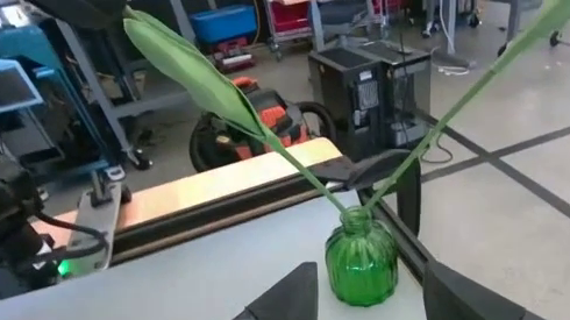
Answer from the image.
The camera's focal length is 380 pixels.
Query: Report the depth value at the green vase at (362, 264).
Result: 31.7 cm
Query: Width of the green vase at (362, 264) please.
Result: 6.3 cm
